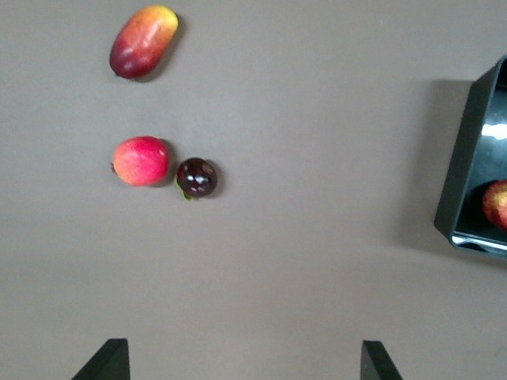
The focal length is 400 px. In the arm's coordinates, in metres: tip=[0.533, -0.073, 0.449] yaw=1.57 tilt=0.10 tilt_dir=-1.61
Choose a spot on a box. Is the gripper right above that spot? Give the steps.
Box: at (464, 172)
Spot straight below the gripper: (294, 226)
Error right in the image ≈ 0.222 m
Error up in the image ≈ 0.078 m
Image right, in the arm's axes = (cos(yaw), sin(yaw)) = (cos(1.57), sin(1.57)) = (0.001, 1.000)
Image up, in the arm's axes = (-sin(yaw), cos(yaw)) = (-1.000, 0.001)
Move = error right × image right + error up × image up = 0.222 × (0.001, 1.000) + 0.078 × (-1.000, 0.001) = (-0.078, 0.222) m
Goal = tip + move = (0.533, -0.073) + (-0.078, 0.222) = (0.455, 0.149) m
Distance to move = √((-0.078)² + 0.222²) = 0.235 m
Lined up (within 0.02 m)? 0.235 ≥ 0.02, so no
